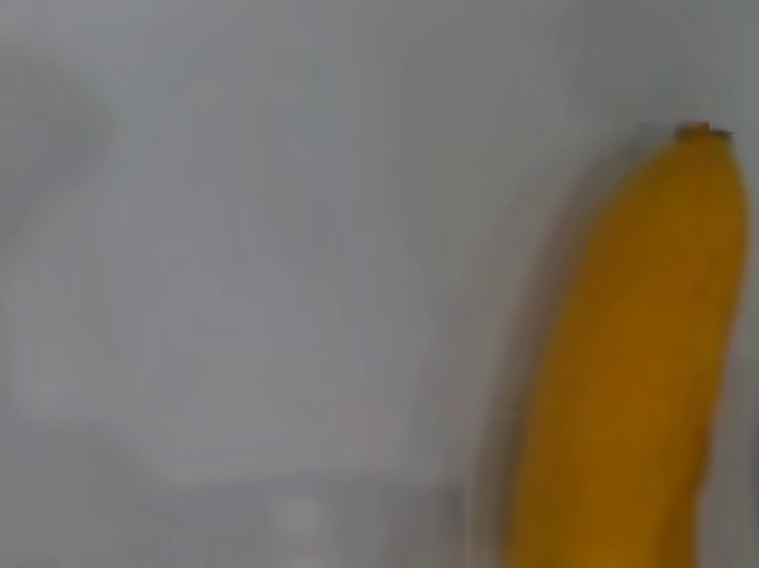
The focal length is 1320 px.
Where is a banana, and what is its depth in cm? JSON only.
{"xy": [632, 384], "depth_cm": 29.5}
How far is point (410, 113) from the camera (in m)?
0.33
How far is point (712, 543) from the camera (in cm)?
31.0
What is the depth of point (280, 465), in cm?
28.8
